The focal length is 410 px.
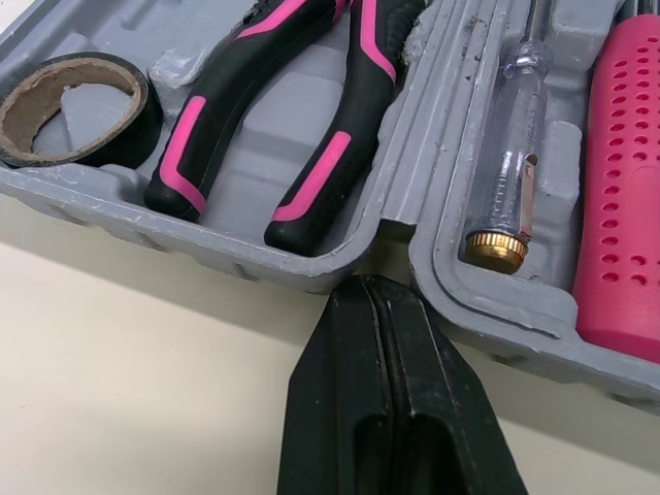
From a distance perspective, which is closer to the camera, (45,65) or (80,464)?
(80,464)

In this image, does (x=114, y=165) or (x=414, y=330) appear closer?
(x=414, y=330)

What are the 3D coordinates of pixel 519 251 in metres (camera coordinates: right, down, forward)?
(0.040, 0.001, 0.088)

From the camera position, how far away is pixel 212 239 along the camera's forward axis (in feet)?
0.280

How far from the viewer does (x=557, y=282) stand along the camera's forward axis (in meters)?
0.098

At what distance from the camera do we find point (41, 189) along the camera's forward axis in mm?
90

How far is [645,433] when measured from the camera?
3.36 inches

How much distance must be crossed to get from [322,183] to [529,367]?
6.0 cm

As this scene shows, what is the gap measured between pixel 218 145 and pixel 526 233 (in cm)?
7.7

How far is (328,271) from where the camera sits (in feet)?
0.264

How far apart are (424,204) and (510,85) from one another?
0.169 ft

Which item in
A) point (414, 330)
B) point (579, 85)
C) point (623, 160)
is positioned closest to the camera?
point (414, 330)

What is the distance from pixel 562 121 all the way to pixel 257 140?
0.086m

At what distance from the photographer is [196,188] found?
0.320ft

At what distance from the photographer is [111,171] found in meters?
0.099

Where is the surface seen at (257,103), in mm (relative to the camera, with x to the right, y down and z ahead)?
(-22, -41, 115)

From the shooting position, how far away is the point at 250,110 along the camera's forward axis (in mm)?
115

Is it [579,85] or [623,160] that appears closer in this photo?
[623,160]

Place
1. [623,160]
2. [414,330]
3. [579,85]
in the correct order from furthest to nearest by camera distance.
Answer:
[579,85] → [623,160] → [414,330]

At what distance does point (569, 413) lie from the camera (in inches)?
3.45

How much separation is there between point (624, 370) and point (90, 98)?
0.145 metres

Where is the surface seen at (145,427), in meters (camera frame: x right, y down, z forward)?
(-0.042, 0.040, 0.089)
